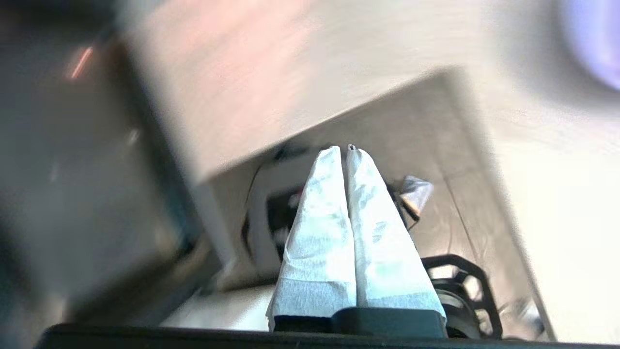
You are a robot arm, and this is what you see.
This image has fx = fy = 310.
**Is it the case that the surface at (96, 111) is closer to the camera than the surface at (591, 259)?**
No.

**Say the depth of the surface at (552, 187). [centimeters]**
About 34.8 cm.

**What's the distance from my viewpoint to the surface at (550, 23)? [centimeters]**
About 31.5 cm.

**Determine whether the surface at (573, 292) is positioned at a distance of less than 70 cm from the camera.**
Yes.

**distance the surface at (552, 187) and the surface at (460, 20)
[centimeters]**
About 21.3 cm.

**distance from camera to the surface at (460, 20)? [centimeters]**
About 33.1 cm.

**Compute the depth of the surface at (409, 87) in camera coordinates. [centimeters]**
About 36.0 cm.

